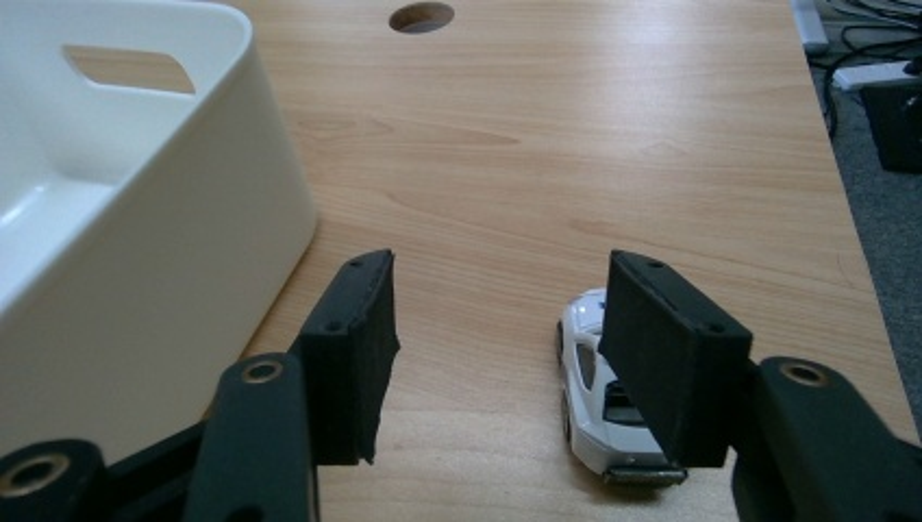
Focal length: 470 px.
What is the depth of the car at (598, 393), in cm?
14.2
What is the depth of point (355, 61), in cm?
32.0
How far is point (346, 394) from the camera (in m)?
0.071
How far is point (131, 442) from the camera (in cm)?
13.8
